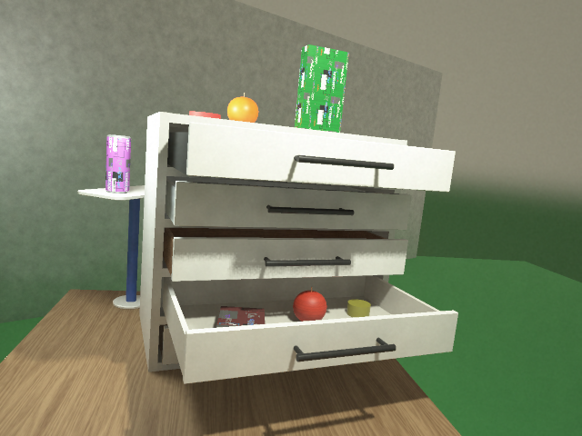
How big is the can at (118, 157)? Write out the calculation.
Real size: about 13.1 cm
Endpoints: (117, 193), (119, 136)
Apparent size = sqrt((119 - 117)^2 + (193 - 136)^2) = 57 px
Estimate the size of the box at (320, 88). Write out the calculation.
Real size: about 16.0 cm
Endpoints: (316, 129), (325, 48)
Apparent size = sqrt((325 - 316)^2 + (129 - 48)^2) = 81 px
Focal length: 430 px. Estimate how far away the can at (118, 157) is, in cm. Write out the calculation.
Depth = focal length * real size / apparent size = 430 * 13.1 / 57 = 98.8 cm
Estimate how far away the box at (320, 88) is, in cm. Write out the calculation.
Depth = focal length * real size / apparent size = 430 * 16.0 / 81 = 84.9 cm
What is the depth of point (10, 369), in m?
0.79
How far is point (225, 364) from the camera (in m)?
0.61
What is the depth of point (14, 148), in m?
2.77
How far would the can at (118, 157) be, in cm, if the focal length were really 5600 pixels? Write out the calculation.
Depth = focal length * real size / apparent size = 5600 * 13.1 / 57 = 1287.0 cm
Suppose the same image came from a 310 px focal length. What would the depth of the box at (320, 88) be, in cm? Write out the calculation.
Depth = focal length * real size / apparent size = 310 * 16.0 / 81 = 61.2 cm
